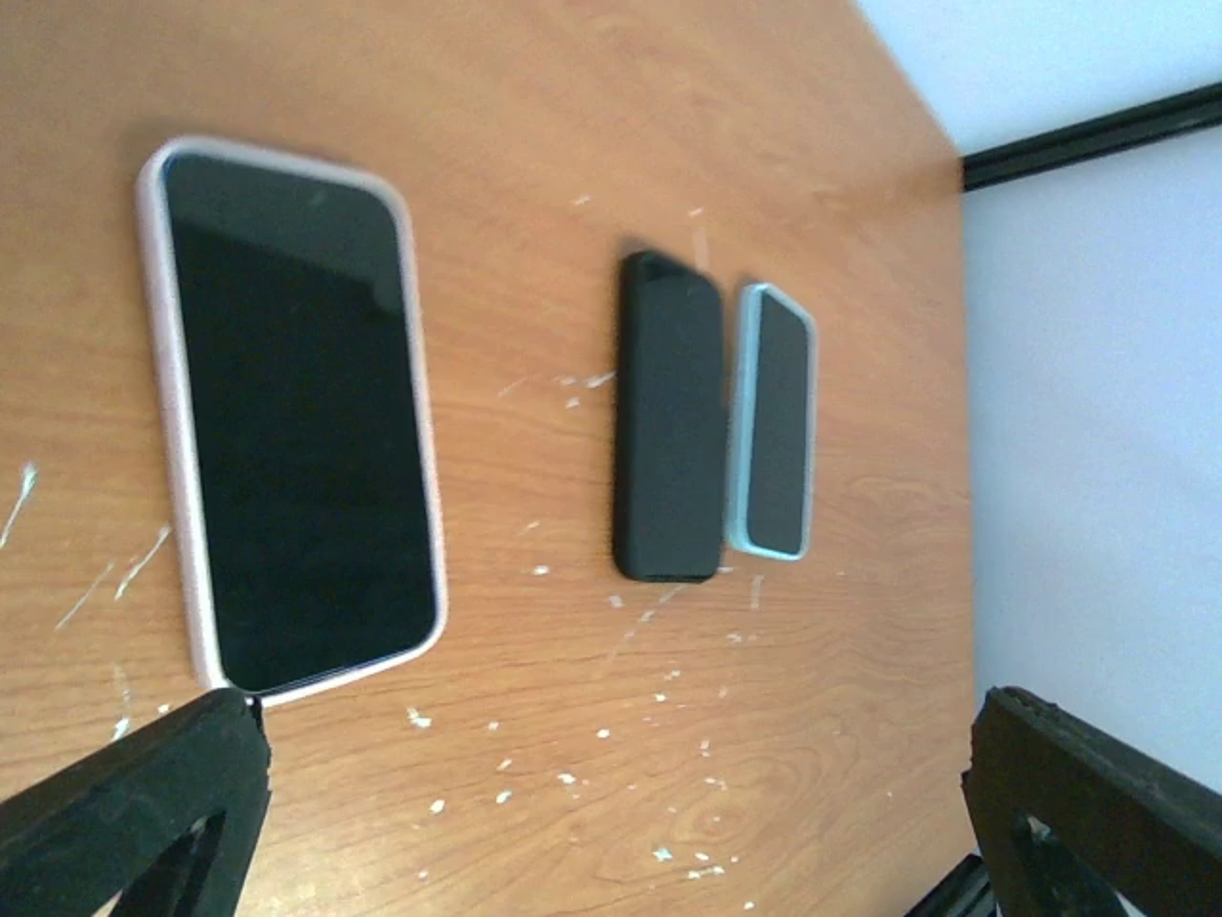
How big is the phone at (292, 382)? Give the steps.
True size: about 15.3 cm
Opposite edges: (266, 149), (326, 687)
Size in the image = sqrt((326 - 266)^2 + (687 - 149)^2) = 541 px
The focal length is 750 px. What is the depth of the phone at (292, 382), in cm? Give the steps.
Depth = focal length * true size / size in the image = 750 * 15.3 / 541 = 21.2 cm
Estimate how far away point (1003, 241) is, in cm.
80.5
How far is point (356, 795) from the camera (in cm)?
23.0
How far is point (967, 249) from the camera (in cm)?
83.0
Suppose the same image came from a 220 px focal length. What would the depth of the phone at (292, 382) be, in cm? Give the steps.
Depth = focal length * true size / size in the image = 220 * 15.3 / 541 = 6.2 cm
